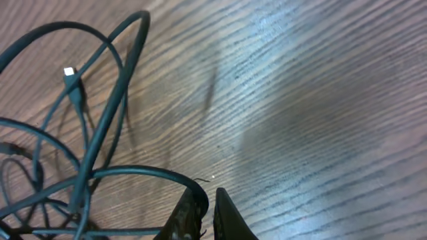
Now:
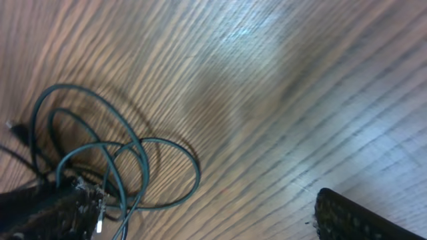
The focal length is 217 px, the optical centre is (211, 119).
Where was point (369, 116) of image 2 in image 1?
out of view
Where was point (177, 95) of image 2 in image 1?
[298, 98]
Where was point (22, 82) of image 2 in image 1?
[106, 30]
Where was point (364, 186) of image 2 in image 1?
out of view
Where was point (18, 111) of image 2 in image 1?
[82, 60]
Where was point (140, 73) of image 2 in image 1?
[263, 61]
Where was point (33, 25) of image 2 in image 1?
out of view
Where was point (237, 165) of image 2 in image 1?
[334, 193]
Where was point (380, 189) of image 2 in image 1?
out of view
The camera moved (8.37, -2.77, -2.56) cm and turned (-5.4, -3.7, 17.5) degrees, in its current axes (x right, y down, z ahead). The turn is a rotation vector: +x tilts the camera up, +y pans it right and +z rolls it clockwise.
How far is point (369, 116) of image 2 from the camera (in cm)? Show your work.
Match in image 1: out of view, so can't triangulate
Depth: about 13.2 cm
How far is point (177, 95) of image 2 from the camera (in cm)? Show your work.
Match in image 1: (298, 98)
Lens distortion: small
Without the rotation = (298, 98) rotated by (5.4, 3.7, -17.5) degrees = (302, 48)
Disparity in x = 302 - 177 = 125 px
Pixels from centre = 302 - 211 = 91 px
Depth = (focal length * move right - pixels from centre * move ahead) / disparity = (217 * 8.37 - 91 * (-2.56)) / 125 = (1816.29 - (-232.96)) / 125 = 2049.25 / 125 = 16.4 cm
